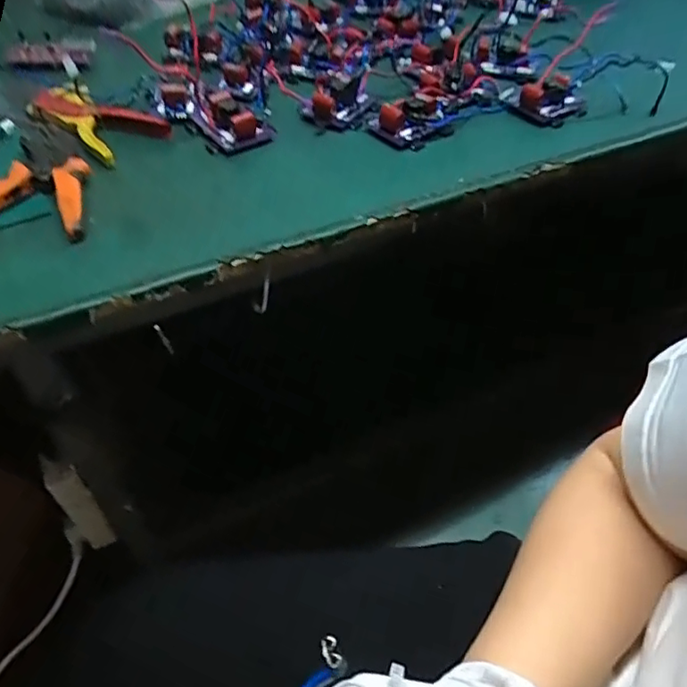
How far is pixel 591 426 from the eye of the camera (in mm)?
1033

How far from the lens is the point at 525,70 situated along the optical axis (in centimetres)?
78.2

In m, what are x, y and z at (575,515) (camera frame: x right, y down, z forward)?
(0.145, 0.107, 0.348)

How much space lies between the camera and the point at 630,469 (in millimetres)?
316

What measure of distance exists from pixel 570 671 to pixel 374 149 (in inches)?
21.71

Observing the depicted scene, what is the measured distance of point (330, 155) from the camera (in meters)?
0.670

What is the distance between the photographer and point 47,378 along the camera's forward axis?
20.68 inches

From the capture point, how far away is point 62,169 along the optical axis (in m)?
0.571

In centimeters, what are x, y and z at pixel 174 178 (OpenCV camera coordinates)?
(-19.3, -18.8, 63.7)

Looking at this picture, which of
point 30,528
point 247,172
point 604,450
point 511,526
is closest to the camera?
point 604,450

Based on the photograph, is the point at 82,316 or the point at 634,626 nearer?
the point at 634,626

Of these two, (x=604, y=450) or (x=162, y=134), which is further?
(x=162, y=134)

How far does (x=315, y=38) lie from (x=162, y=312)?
1.655 feet

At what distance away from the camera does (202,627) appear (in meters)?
0.480

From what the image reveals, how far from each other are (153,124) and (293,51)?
0.252 meters

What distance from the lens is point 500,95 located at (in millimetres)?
744

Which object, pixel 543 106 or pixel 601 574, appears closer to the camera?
pixel 601 574

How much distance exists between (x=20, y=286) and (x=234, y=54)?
1.412 ft

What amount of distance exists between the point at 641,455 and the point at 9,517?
3.481 feet

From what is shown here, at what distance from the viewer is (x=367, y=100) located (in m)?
0.700

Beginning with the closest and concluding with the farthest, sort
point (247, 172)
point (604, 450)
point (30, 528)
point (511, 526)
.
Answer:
point (604, 450) → point (247, 172) → point (30, 528) → point (511, 526)

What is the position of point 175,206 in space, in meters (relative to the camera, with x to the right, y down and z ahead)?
(-0.190, -0.155, 0.631)

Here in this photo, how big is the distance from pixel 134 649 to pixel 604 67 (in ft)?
2.685
